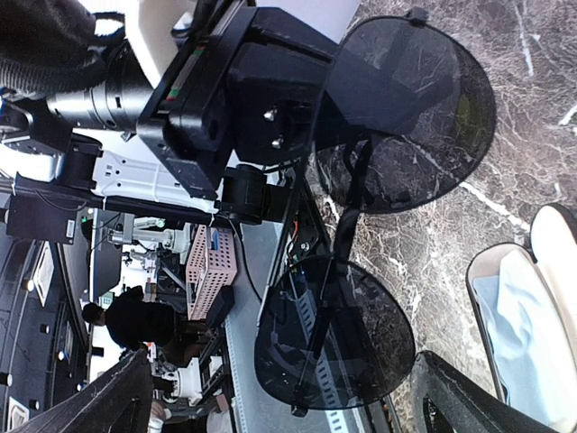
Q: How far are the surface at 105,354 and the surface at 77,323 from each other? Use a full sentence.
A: As the crow flies, the surface at 105,354 to the surface at 77,323 is 252.5 centimetres.
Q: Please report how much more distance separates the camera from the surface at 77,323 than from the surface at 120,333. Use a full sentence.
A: The distance from the camera to the surface at 77,323 minus the distance to the surface at 120,333 comes out to 227.2 centimetres.
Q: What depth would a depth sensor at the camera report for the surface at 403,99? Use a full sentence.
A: Seen from the camera, the surface at 403,99 lies at a depth of 8.2 centimetres.
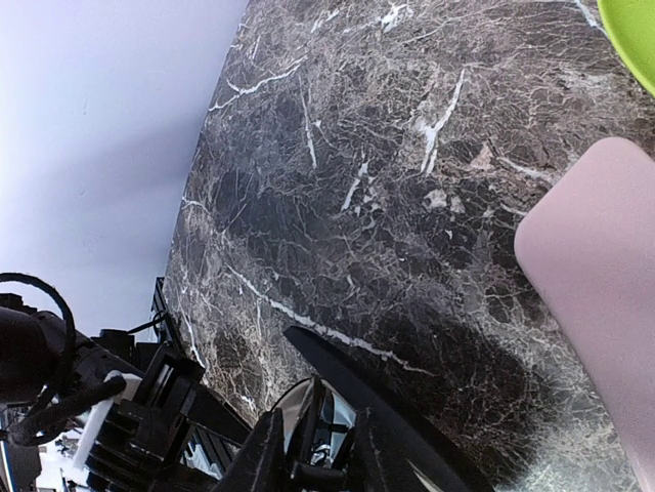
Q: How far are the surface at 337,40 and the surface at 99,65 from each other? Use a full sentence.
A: As the crow flies, the surface at 337,40 to the surface at 99,65 is 44.1 centimetres.
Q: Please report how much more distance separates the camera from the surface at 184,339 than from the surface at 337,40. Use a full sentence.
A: The distance from the camera to the surface at 184,339 minus the distance to the surface at 337,40 comes out to 21.6 centimetres.
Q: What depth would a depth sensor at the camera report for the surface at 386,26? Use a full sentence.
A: Seen from the camera, the surface at 386,26 lies at a depth of 23.7 centimetres.
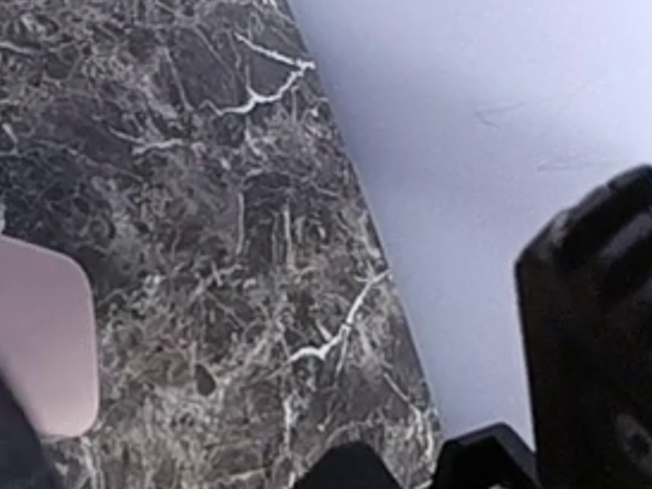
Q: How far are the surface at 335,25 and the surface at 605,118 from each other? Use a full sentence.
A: As the crow flies, the surface at 335,25 to the surface at 605,118 is 24.7 centimetres.
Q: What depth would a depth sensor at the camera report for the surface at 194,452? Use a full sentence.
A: Seen from the camera, the surface at 194,452 lies at a depth of 37.5 centimetres.
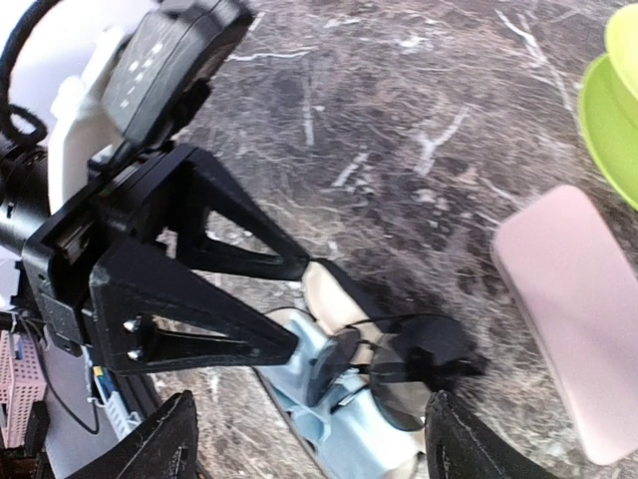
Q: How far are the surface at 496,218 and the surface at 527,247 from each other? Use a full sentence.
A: As the crow flies, the surface at 496,218 to the surface at 527,247 is 4.5 centimetres.
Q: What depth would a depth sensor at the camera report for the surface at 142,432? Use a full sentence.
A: Seen from the camera, the surface at 142,432 lies at a depth of 6.7 centimetres.
